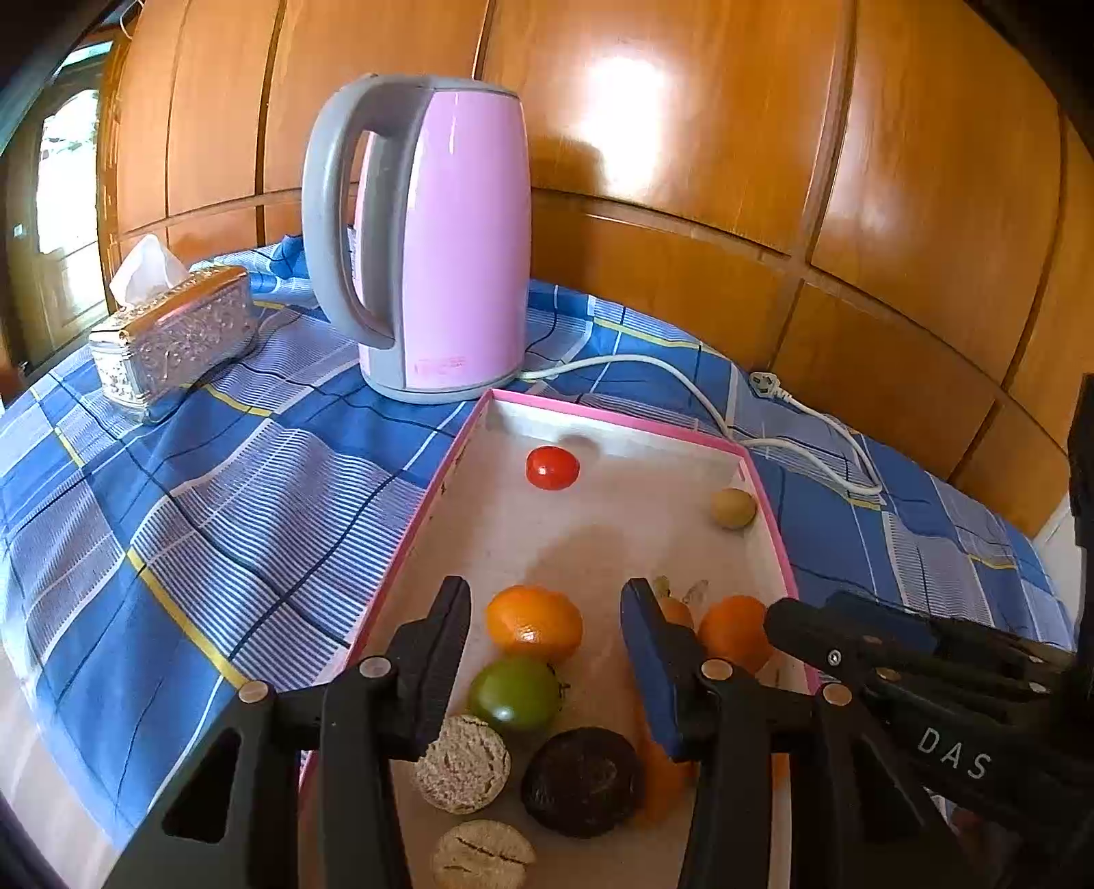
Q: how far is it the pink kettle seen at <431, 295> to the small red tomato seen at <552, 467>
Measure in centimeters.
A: 14.1
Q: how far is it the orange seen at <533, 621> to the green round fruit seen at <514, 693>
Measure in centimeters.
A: 3.0
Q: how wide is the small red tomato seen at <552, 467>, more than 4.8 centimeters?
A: no
